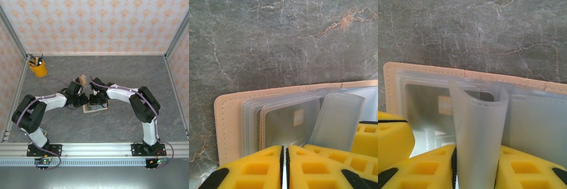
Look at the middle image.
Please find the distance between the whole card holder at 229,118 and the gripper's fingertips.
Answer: I'd put it at 1.5in.
